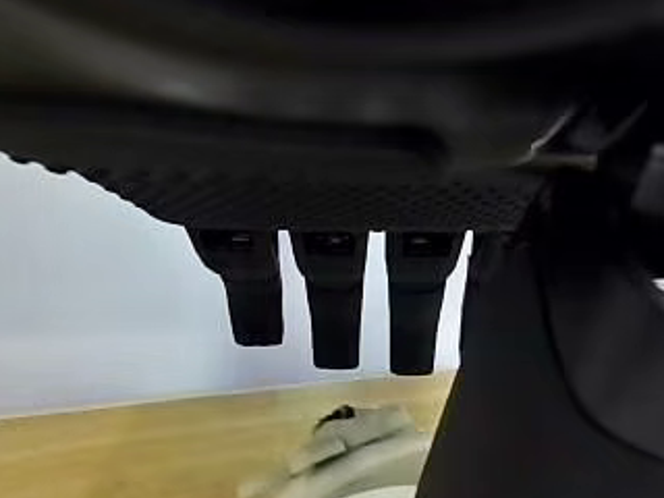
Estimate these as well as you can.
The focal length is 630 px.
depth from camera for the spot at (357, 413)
About 0.195 m
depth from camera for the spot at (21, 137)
About 0.066 m
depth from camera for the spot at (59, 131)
About 0.065 m
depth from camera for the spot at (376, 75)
About 0.054 m
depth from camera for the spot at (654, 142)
About 0.053 m
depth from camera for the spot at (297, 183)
About 0.073 m
